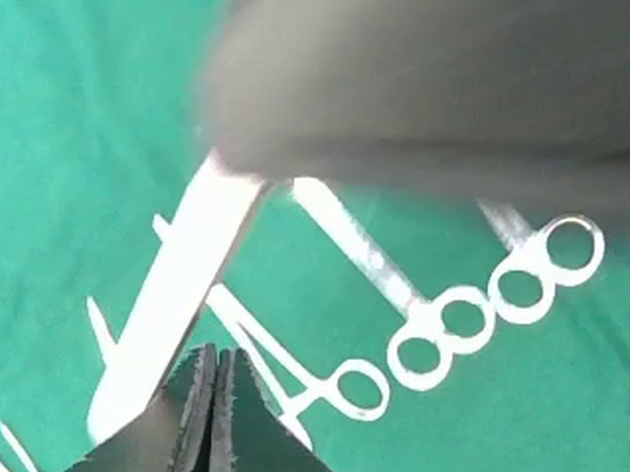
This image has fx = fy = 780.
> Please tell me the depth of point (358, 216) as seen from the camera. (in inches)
14.4 inches
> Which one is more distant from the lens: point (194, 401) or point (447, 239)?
point (447, 239)
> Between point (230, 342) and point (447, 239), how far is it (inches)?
4.5 inches
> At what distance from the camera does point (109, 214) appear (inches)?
14.7 inches
